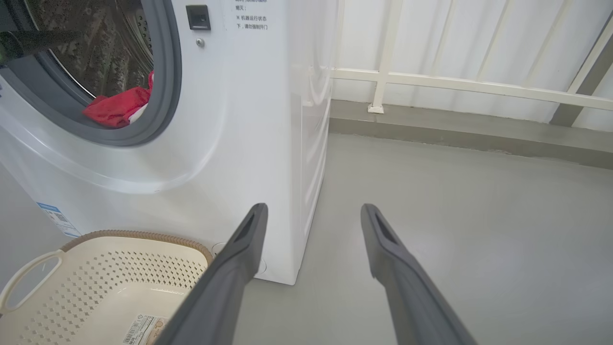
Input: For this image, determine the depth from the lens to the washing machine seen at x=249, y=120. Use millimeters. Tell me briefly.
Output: The washing machine seen at x=249, y=120 sits about 263 mm away.
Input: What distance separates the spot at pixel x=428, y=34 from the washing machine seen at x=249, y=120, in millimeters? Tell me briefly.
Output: Close to 1103 mm.
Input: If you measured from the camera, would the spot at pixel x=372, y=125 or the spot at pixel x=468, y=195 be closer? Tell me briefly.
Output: the spot at pixel x=468, y=195
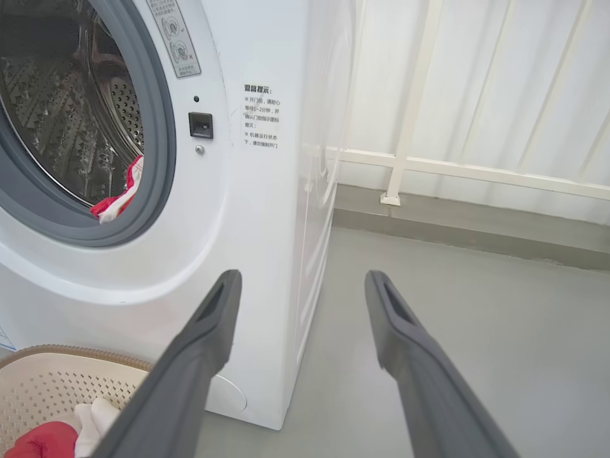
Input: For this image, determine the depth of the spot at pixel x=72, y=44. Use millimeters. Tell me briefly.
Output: The spot at pixel x=72, y=44 sits about 599 mm away.
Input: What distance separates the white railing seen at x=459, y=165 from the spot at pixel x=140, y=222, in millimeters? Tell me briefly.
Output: Close to 1091 mm.
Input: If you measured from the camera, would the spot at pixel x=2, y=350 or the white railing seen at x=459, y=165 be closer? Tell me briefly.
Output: the spot at pixel x=2, y=350
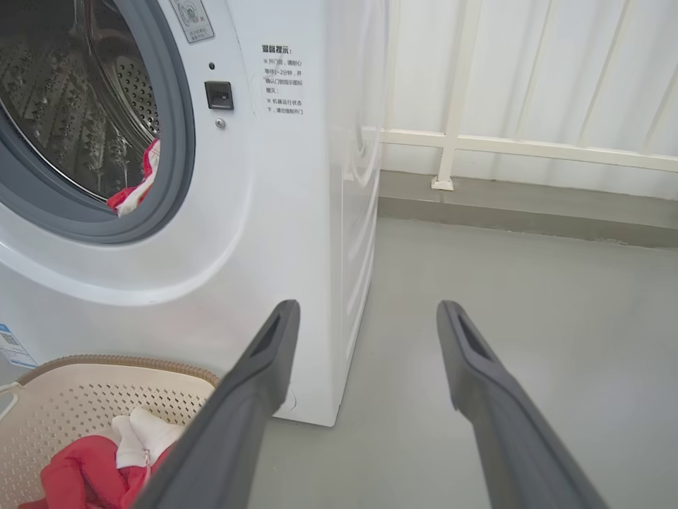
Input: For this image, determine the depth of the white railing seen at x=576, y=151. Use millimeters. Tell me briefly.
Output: The white railing seen at x=576, y=151 sits about 1059 mm away.
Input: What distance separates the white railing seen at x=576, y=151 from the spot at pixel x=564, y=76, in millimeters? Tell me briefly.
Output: Close to 230 mm.
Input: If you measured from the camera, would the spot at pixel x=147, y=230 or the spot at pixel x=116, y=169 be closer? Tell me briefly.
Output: the spot at pixel x=147, y=230
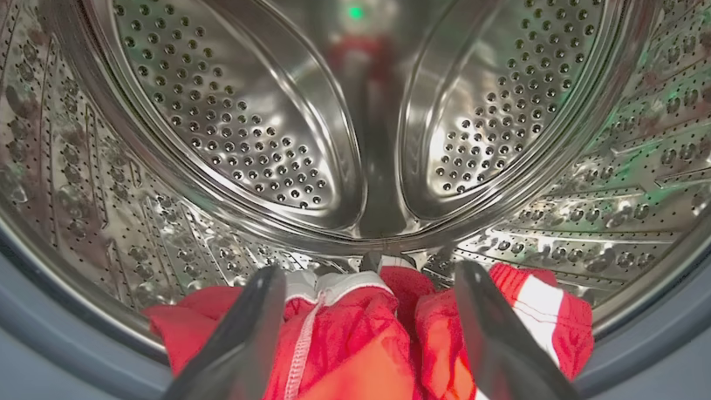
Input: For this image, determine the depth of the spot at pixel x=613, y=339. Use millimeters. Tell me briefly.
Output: The spot at pixel x=613, y=339 sits about 167 mm away.
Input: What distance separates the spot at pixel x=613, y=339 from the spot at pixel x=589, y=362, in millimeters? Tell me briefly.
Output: Close to 14 mm.
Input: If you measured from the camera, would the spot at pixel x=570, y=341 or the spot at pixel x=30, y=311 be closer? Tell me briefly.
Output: the spot at pixel x=570, y=341
